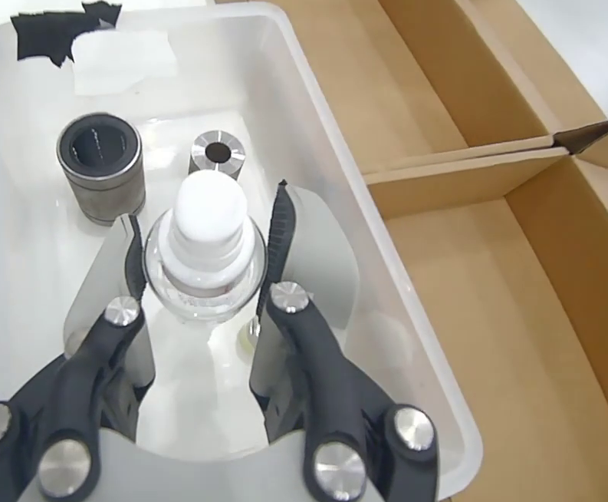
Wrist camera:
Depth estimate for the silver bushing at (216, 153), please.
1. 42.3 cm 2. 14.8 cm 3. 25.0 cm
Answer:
3.
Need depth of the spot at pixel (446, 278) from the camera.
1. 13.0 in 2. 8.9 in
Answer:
1.
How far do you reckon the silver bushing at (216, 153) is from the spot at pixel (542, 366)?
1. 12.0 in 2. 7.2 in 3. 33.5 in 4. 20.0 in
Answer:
1.
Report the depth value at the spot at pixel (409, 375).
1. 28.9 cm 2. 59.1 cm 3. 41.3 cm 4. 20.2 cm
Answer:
4.
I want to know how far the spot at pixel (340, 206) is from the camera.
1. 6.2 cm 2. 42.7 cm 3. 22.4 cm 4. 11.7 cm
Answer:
3.
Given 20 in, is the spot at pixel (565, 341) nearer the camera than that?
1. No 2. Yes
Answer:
2.
